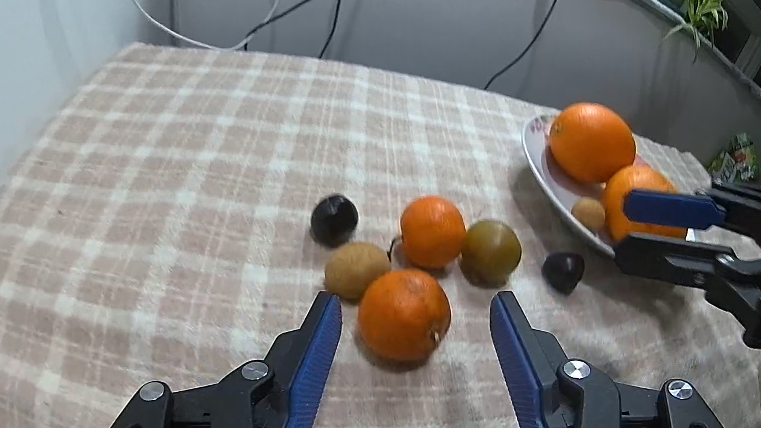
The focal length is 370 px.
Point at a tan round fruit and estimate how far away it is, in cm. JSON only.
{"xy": [589, 211], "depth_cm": 23.2}
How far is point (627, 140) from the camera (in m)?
0.251
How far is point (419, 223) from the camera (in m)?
0.175
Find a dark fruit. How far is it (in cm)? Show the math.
Position in the image: (335, 214)
Opposite edges: (319, 242), (346, 198)
Apparent size = √((346 - 319)² + (242 - 198)²) = 52 px
Real size ≈ 2.7 cm
Depth = focal length × real size / apparent size = 370 × 2.7 / 52 = 19.2 cm
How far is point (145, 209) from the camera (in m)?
0.158
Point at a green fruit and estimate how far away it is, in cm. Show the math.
Position in the image: (490, 243)
Opposite edges: (485, 284), (497, 221)
Apparent size = √((497 - 485)² + (284 - 221)²) = 64 px
Real size ≈ 3.4 cm
Depth = focal length × real size / apparent size = 370 × 3.4 / 64 = 19.7 cm
